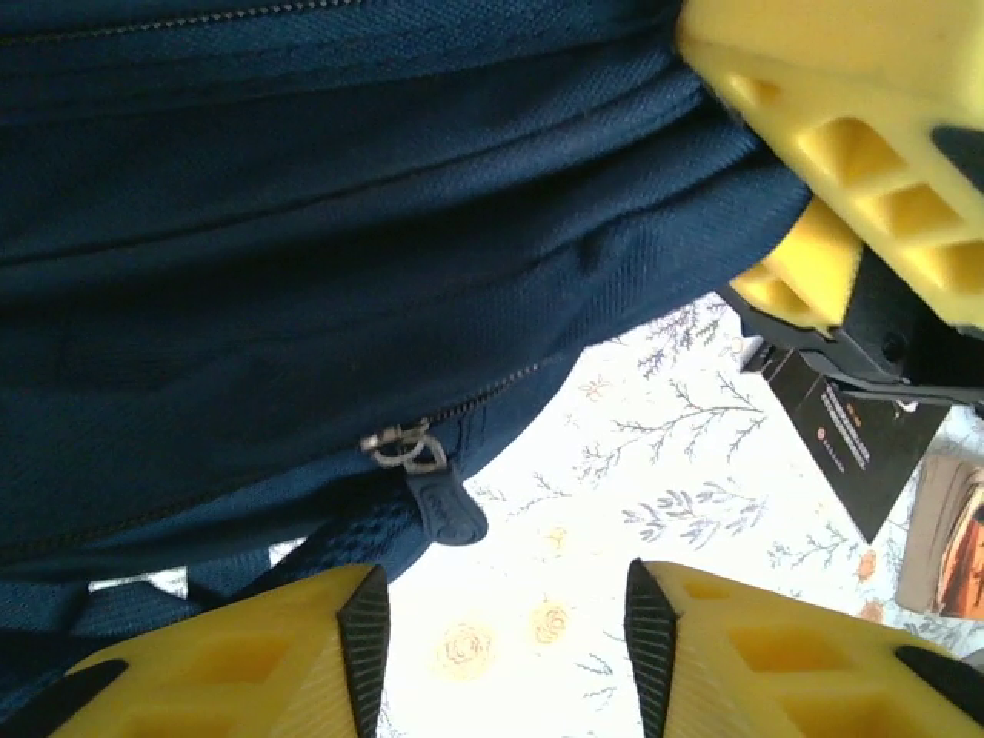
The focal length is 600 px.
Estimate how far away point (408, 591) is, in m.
0.24
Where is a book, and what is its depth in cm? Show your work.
Location: (941, 583)
Edge pixels: (940, 455), (940, 614)
Span in pixels = 614 − 455 = 159 px
True span ≈ 10.4 cm
Depth = focal length × true span / span in pixels = 600 × 10.4 / 159 = 39.2 cm
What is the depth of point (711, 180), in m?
0.09
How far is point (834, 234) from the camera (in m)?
0.11
